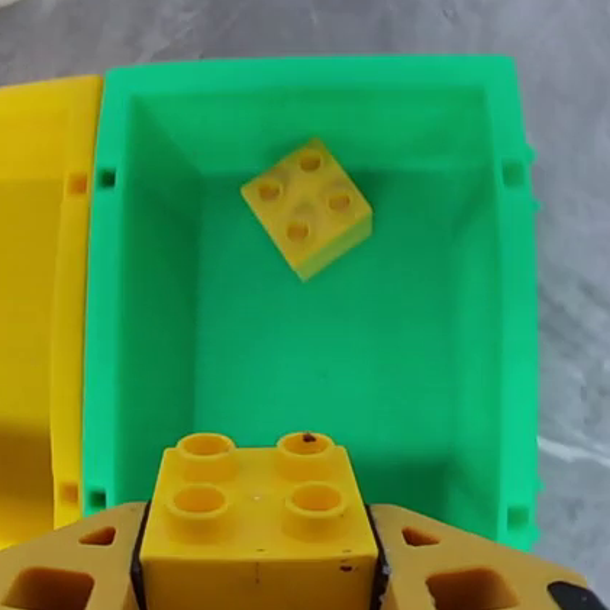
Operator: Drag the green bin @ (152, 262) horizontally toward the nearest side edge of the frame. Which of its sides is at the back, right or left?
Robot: Right.
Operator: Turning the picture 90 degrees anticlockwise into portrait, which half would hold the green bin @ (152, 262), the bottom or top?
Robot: Bottom.
